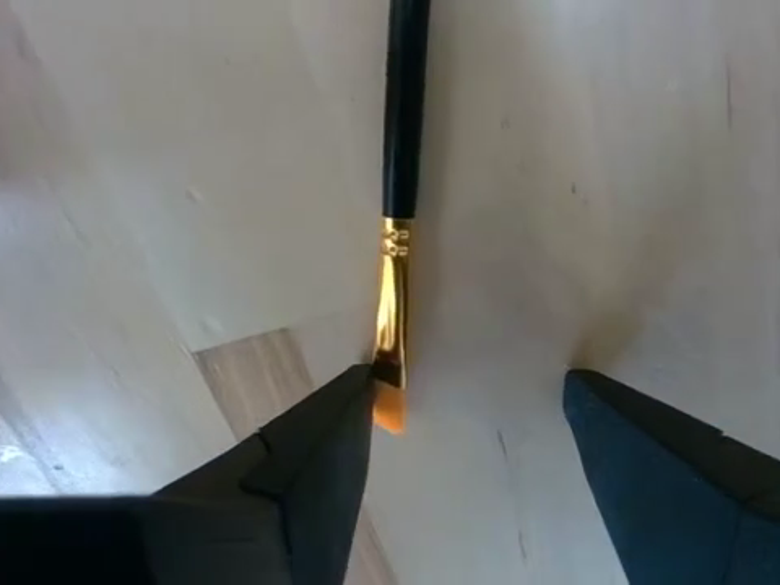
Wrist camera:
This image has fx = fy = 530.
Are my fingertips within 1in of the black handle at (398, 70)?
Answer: No.
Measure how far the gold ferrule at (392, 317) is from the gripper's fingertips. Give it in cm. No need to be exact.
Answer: Distance is 2cm.
